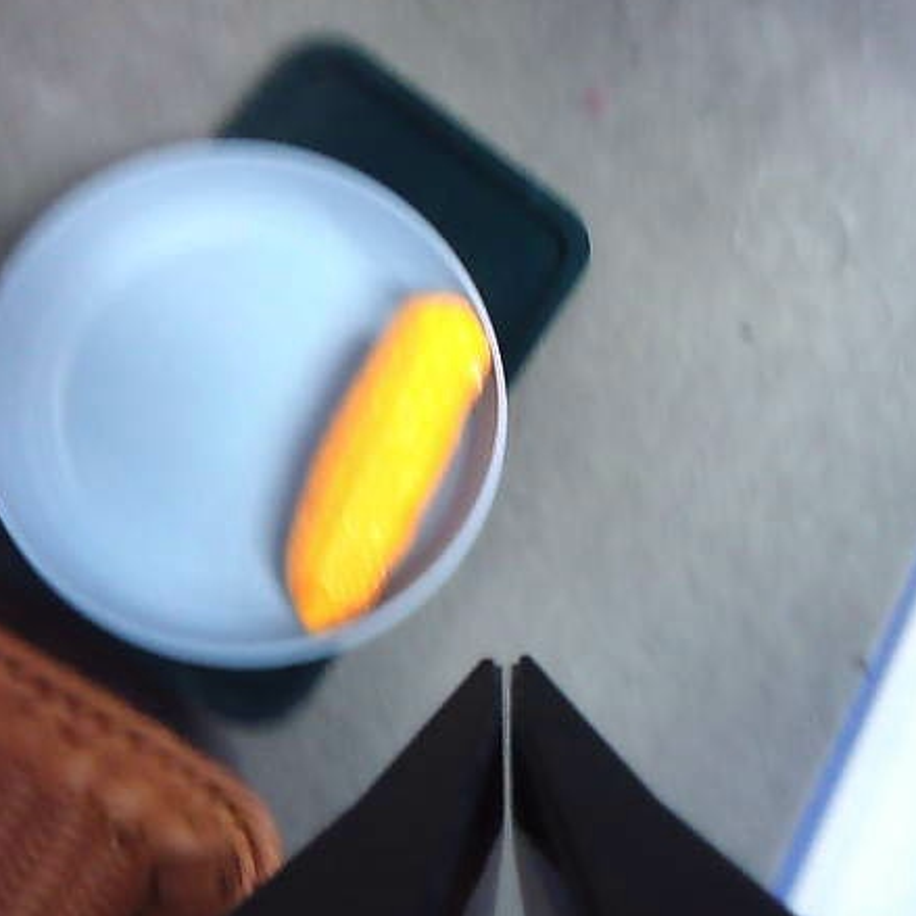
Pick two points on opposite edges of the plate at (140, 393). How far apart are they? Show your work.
Actual size: about 21.5 cm
Edges: (236, 140), (236, 668)
Apparent size = 668 - 140 = 528 px
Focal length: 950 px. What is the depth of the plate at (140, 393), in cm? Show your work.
Distance = focal length * actual size / apparent size = 950 * 21.5 / 528 = 38.7 cm
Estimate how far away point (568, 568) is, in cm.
42.1
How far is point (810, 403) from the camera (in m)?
0.47
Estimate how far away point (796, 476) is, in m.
0.46
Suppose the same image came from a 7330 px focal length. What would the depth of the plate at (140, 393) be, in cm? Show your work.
Distance = focal length * actual size / apparent size = 7330 * 21.5 / 528 = 298.5 cm
